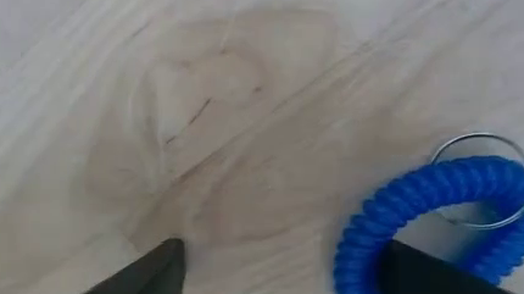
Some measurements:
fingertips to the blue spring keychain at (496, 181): 2 in
